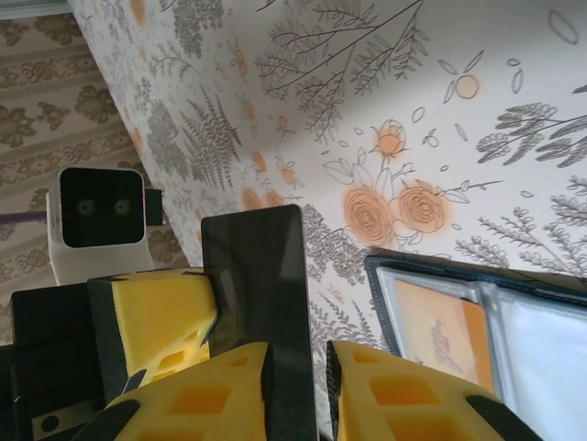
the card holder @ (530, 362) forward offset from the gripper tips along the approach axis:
48 mm
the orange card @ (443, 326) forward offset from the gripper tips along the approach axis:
81 mm
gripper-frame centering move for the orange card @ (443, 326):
right by 79 mm, down by 62 mm
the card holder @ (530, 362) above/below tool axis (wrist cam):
down by 55 mm
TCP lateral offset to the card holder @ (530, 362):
right by 106 mm
